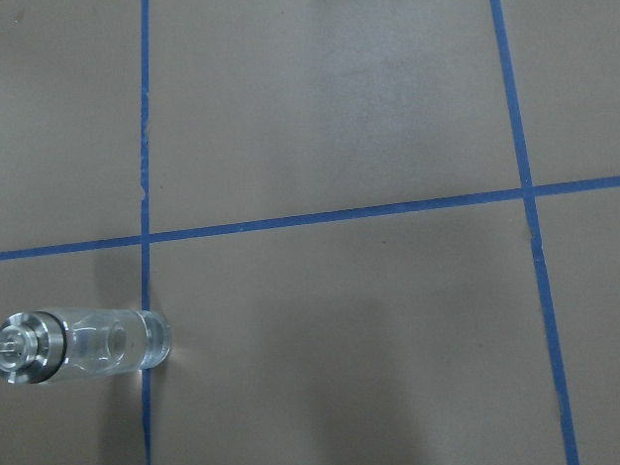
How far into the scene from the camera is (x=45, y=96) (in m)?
0.573

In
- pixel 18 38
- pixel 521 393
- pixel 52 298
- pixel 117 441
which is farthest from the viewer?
pixel 18 38

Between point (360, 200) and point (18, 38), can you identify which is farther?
point (18, 38)

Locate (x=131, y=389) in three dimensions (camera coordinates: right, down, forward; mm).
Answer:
(-190, 166, 487)

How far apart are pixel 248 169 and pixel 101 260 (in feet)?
0.648

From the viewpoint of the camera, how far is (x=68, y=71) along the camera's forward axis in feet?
1.875

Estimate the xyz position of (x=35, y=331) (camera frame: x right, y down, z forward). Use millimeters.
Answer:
(-201, 72, 334)

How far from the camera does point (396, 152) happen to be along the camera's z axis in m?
0.468

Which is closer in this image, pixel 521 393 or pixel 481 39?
pixel 521 393

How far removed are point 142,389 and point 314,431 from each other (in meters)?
0.189

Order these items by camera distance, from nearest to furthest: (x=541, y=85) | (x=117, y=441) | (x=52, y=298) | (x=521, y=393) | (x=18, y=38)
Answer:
(x=521, y=393) < (x=541, y=85) < (x=117, y=441) < (x=52, y=298) < (x=18, y=38)

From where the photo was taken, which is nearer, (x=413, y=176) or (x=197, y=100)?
(x=413, y=176)

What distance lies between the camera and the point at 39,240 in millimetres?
541

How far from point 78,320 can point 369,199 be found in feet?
0.937

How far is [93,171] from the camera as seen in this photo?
541 mm

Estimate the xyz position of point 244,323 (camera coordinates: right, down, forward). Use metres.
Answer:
(-0.068, 0.094, 0.473)

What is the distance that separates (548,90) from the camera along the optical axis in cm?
44.7

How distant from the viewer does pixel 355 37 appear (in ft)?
1.634

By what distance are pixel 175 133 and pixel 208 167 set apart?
60 mm

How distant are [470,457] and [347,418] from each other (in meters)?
0.115

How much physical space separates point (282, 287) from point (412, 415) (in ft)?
0.572

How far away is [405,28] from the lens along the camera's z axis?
1.600ft

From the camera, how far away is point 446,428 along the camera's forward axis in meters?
0.418
